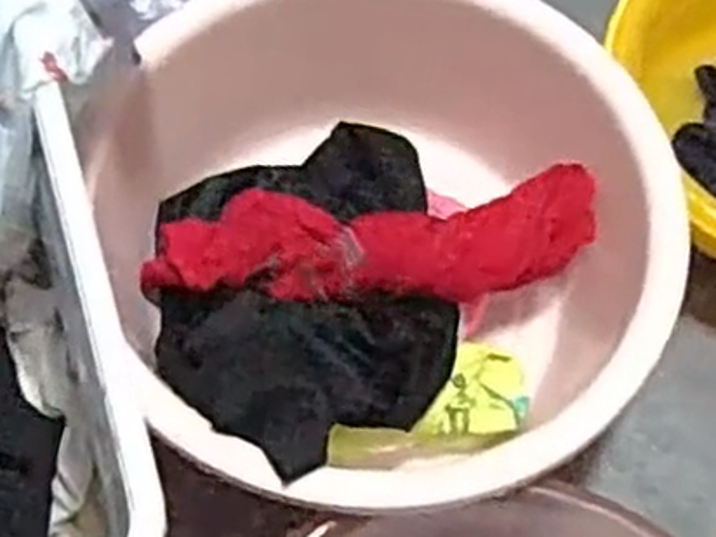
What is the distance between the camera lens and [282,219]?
0.817 m

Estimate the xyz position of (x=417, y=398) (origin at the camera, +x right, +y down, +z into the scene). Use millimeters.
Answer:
(37, 82, 762)

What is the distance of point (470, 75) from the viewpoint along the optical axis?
3.043ft

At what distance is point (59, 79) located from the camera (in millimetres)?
629

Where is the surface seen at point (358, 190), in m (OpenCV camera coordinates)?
(0.000, -0.057, 0.877)

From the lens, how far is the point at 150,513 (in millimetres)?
522

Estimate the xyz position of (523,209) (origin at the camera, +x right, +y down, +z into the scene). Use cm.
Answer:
(11.2, -4.0, 82.4)

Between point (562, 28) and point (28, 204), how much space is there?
37.1cm

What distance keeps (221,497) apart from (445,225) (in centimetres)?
23.9

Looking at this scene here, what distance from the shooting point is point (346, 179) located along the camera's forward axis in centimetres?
88.0

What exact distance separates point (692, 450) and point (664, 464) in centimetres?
2.2

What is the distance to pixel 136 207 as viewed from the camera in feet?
2.808

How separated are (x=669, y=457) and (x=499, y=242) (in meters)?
0.194

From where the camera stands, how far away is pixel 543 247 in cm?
82.2

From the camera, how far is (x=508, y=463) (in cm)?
69.6

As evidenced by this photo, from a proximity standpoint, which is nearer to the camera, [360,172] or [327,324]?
[327,324]

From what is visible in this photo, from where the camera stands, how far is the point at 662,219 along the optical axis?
75.7cm

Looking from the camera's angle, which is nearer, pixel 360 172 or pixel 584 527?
pixel 584 527

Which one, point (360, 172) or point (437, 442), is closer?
point (437, 442)

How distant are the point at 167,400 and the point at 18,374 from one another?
16.5 centimetres
